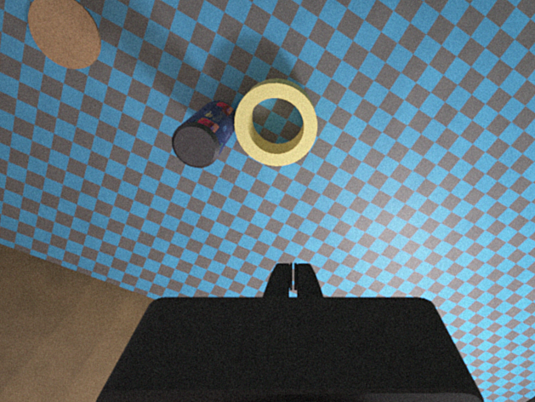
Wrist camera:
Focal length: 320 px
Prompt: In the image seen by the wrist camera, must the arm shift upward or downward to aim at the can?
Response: Up.

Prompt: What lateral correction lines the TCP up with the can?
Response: 9.7 centimeters to the left.

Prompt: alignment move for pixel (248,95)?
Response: 5.8 centimeters to the left / 4.1 centimeters up.

